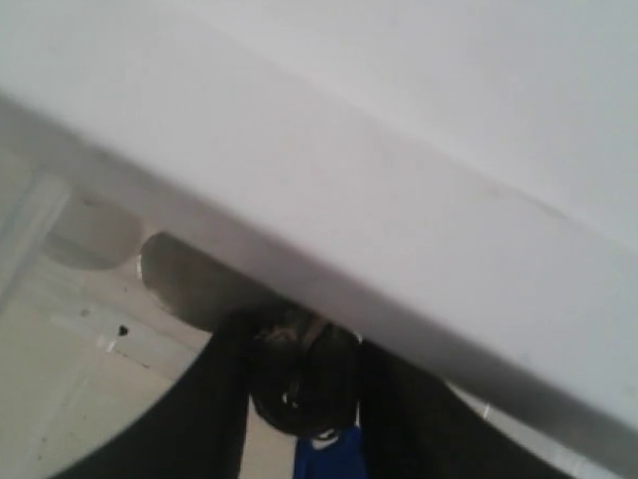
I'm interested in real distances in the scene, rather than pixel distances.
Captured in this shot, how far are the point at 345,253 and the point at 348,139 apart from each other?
14mm

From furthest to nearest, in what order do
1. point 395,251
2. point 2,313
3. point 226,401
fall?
point 2,313 → point 226,401 → point 395,251

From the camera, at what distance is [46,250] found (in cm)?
26.0

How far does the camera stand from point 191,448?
2.75 inches

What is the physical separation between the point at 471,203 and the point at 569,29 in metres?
0.037

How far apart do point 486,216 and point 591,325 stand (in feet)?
0.058

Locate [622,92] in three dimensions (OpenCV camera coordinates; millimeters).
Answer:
(45, -22, 78)

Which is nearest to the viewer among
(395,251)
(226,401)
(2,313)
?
(395,251)

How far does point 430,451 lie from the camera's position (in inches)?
2.78

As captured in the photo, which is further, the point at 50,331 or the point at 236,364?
the point at 50,331

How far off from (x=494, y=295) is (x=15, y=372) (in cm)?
24.4

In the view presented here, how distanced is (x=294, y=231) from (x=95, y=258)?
0.233m

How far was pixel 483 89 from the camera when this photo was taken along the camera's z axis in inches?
2.86

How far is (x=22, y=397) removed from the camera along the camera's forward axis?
0.239 meters

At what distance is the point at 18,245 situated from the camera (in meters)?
0.258

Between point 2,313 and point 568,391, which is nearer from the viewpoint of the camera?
point 568,391

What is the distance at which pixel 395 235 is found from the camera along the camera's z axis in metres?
0.060

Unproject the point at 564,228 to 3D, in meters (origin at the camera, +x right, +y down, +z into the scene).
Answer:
(0.030, -0.001, 0.066)

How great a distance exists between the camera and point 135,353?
25.5 centimetres

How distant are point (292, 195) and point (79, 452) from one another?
0.746ft

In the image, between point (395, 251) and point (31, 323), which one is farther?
point (31, 323)

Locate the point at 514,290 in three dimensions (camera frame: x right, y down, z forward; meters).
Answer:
(0.023, 0.006, 0.062)

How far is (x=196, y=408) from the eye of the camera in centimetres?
8.0
